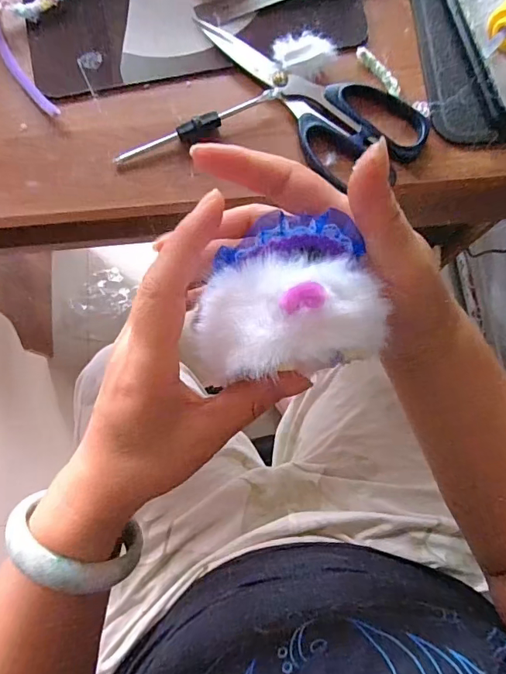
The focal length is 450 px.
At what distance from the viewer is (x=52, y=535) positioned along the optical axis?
0.215m

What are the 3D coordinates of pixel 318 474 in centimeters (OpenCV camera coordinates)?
(6.9, 14.4, 47.0)

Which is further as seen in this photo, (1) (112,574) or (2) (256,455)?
(2) (256,455)

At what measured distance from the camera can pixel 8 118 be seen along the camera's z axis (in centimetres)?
31.6

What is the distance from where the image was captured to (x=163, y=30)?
32.6cm

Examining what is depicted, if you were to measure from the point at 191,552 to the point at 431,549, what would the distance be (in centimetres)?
22.4

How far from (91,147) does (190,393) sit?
213mm

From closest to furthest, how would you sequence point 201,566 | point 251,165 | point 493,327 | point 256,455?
point 251,165 < point 201,566 < point 256,455 < point 493,327

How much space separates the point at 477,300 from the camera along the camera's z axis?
946 mm

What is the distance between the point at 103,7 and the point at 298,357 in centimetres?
32.3

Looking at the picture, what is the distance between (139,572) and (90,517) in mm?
251

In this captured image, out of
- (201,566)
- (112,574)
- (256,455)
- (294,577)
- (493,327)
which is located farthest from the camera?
(493,327)

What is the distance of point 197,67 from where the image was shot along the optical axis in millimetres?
327

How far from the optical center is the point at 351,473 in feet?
1.479

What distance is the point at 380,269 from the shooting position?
0.654ft

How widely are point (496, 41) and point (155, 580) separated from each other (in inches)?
20.28

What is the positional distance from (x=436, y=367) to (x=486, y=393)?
0.102 feet

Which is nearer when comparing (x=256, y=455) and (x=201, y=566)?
(x=201, y=566)

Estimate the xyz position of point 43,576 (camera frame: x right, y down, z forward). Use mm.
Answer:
(-99, 113, 212)

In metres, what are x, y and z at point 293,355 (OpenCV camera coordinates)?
(0.016, 0.008, 0.180)

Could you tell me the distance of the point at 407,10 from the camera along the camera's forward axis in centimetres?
34.0

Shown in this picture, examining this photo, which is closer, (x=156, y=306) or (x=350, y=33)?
(x=156, y=306)

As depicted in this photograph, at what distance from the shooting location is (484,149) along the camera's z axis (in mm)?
319
